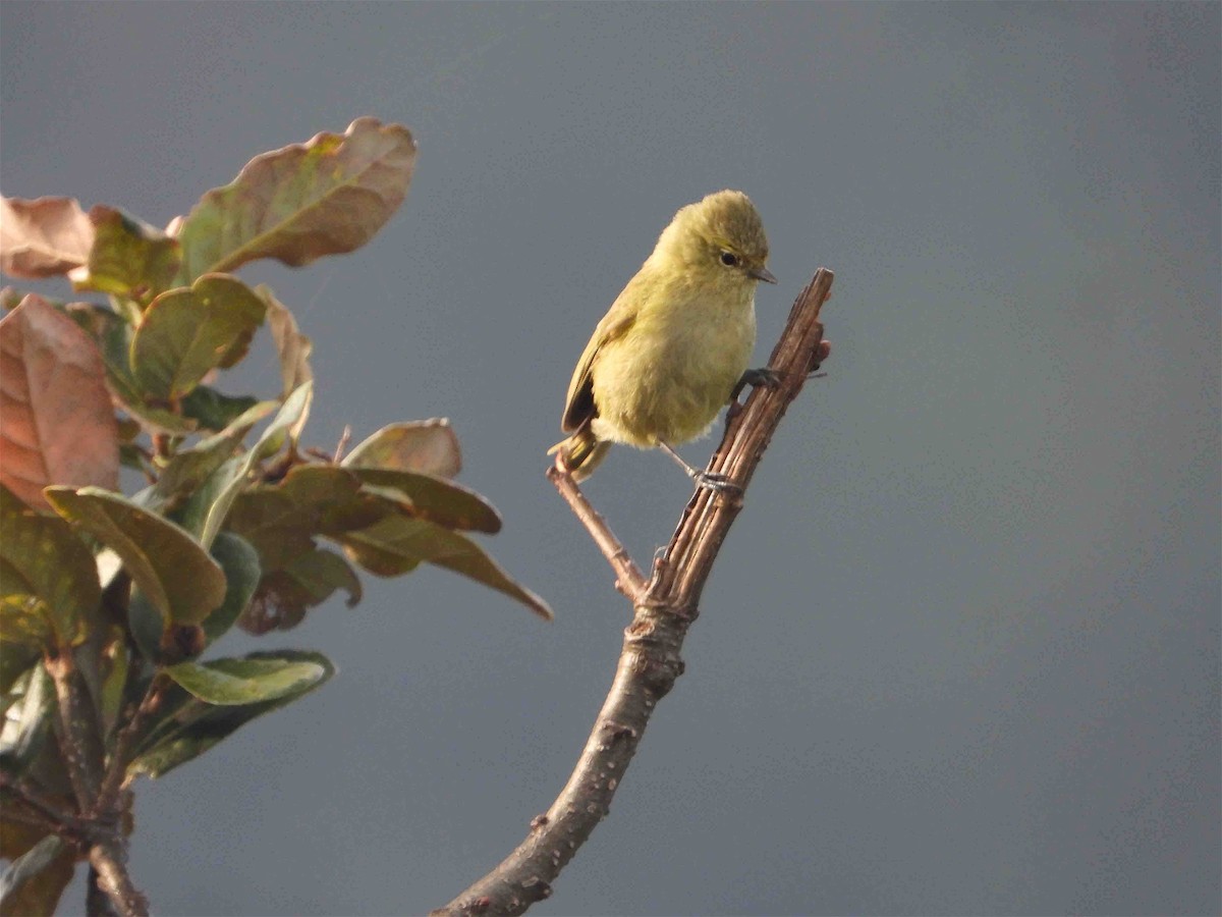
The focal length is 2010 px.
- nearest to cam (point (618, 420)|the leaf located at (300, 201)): the leaf located at (300, 201)
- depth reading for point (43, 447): 16 inches
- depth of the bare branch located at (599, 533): 18 inches
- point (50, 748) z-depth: 17 inches
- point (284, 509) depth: 17 inches
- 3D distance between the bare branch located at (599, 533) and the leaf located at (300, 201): 4 inches
